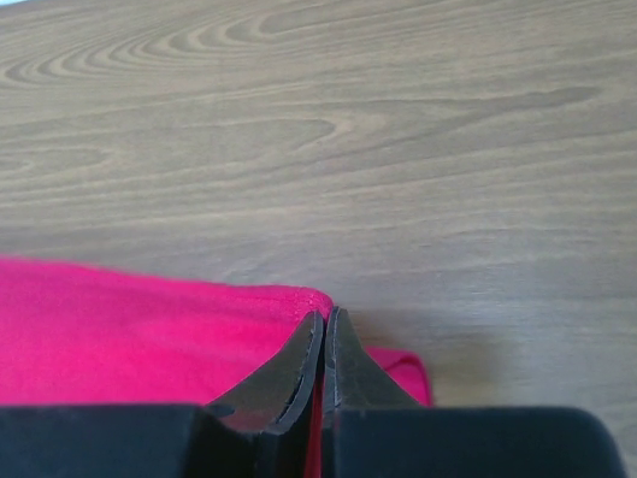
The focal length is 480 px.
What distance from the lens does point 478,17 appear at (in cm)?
26.0

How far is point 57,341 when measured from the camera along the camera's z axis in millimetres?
268

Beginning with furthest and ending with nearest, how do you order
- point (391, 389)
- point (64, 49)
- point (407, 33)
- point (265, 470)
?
point (64, 49) → point (407, 33) → point (391, 389) → point (265, 470)

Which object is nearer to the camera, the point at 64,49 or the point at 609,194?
the point at 609,194

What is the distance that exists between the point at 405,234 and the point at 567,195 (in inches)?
3.11

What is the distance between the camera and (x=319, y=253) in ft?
0.820

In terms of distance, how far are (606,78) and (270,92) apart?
0.180 m

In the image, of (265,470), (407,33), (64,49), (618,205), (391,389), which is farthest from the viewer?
(64,49)

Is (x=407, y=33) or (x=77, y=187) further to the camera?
(x=77, y=187)

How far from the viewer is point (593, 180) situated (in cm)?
21.8

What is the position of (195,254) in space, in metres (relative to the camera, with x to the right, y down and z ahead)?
(-0.069, 0.009, 0.273)

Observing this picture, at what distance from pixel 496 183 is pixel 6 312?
287mm

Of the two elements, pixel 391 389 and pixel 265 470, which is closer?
pixel 265 470

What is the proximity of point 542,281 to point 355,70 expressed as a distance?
0.154 metres

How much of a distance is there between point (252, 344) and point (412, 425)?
201 mm

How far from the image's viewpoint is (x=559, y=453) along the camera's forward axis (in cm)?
3.0

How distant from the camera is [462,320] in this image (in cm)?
21.9

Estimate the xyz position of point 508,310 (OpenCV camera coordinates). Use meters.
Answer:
(0.088, 0.033, 0.214)

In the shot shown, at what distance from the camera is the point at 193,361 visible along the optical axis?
236 millimetres

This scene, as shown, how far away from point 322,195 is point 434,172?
0.060m

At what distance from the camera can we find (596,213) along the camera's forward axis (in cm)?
21.4

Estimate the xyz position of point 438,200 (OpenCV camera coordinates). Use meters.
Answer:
(0.061, -0.019, 0.238)

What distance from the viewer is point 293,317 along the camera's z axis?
0.224 metres
